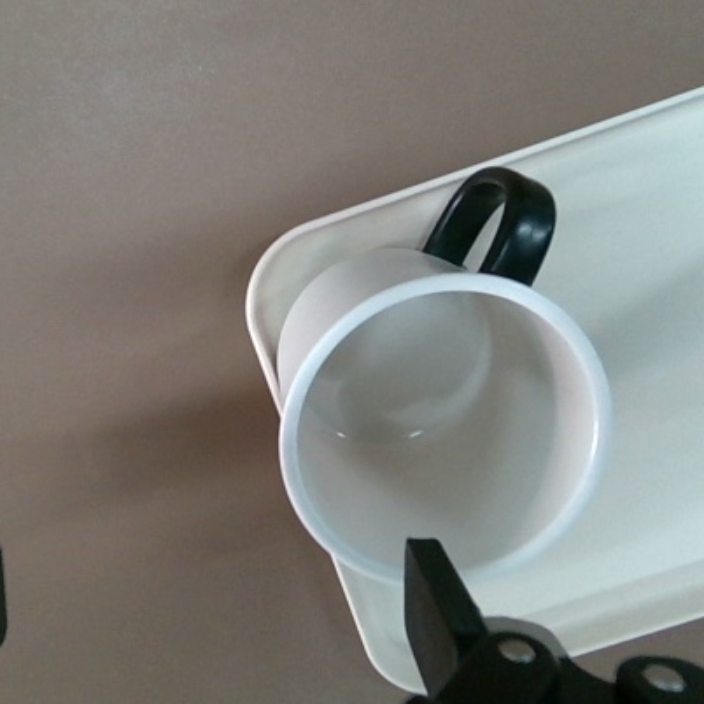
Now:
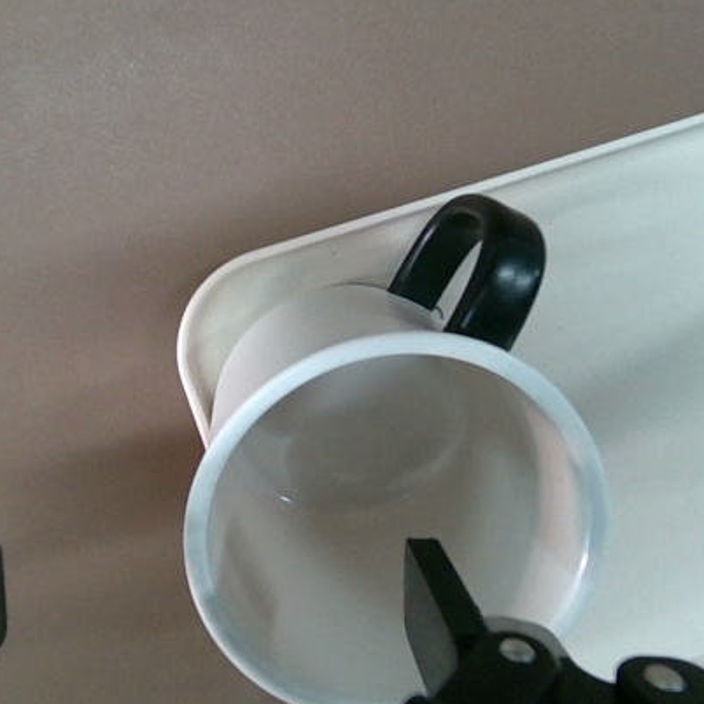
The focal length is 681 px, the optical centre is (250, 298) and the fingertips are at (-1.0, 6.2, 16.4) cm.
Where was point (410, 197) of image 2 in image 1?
[439, 171]
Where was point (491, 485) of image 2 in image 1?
[513, 405]
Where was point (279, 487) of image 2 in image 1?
[334, 425]
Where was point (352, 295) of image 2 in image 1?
[392, 255]
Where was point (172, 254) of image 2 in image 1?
[237, 228]
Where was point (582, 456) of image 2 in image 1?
[589, 369]
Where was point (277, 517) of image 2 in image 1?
[336, 451]
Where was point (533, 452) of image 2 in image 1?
[549, 375]
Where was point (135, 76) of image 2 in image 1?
[203, 78]
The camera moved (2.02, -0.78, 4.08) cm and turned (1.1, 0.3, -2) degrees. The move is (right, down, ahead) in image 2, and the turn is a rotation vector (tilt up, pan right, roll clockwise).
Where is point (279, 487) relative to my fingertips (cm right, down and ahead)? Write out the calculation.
In image 1: (334, 425)
Lens distortion: small
Without the rotation = (334, 425) rotated by (-1.1, -0.3, 2) degrees = (326, 441)
Disparity in x = 326 − 279 = 47 px
Pixels from centre = 326 − 250 = 76 px
Depth = (focal length × move right − pixels from centre × move ahead) ÷ disparity = (681 × 2.02 − 76 × 4.08) ÷ 47 = (1375.62 − 310.08) ÷ 47 = 1065.54 ÷ 47 = 22.7 cm
Right of the camera = (x − centre x) × depth ÷ focal length = (279 − 250) × 22.7 ÷ 681 = 1.0 cm
Down from the camera = (y − centre y) × depth ÷ focal length = (487 − 298) × 22.7 ÷ 681 = 6.3 cm
Offset = (right, down, depth) − fingertips = (1.0, 6.3, 22.7) − (-1.0, 6.2, 16.4) = (2.0, 0.1, 6.3) cm
Between the fingers? no
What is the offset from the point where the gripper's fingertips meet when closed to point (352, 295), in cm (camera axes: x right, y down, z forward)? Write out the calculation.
In image 1: (392, 255)
Lens distortion: small
Without the rotation = (392, 255) rotated by (-1.1, -0.3, 2) degrees = (389, 273)
Disparity in x = 389 − 352 = 37 px
Pixels from centre = 389 − 250 = 139 px
Depth = (focal length × move right − pixels from centre × move ahead) ÷ disparity = (681 × 2.02 − 139 × 4.08) ÷ 37 = (1375.62 − 567.12) ÷ 37 = 808.5 ÷ 37 = 21.9 cm
Right of the camera = (x − centre x) × depth ÷ focal length = (352 − 250) × 21.9 ÷ 681 = 3.3 cm
Down from the camera = (y − centre y) × depth ÷ focal length = (295 − 298) × 21.9 ÷ 681 = -0.1 cm
Offset = (right, down, depth) − fingertips = (3.3, -0.1, 21.9) − (-1.0, 6.2, 16.4) = (4.3, -6.3, 5.5) cm
Between the fingers? no
